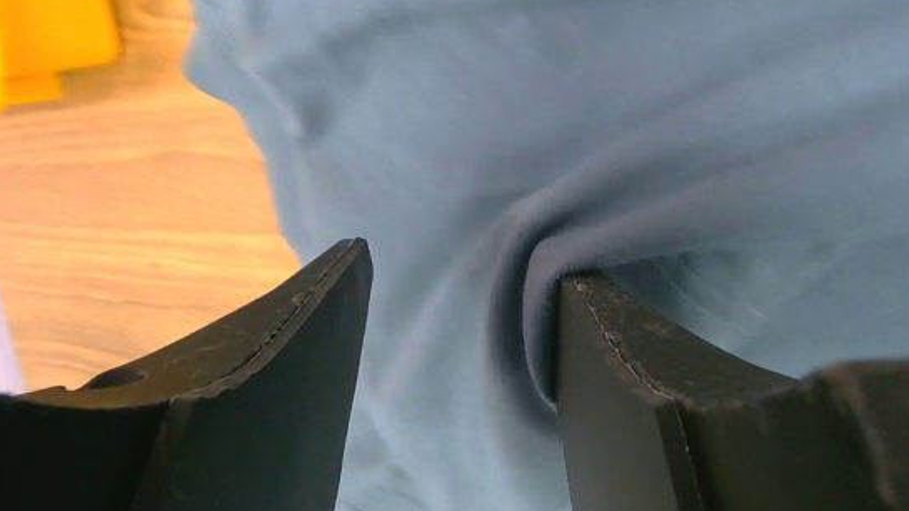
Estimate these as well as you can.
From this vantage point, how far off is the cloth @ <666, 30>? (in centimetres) 14.6 cm.
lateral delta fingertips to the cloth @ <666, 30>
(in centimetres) 4.8 cm to the right.
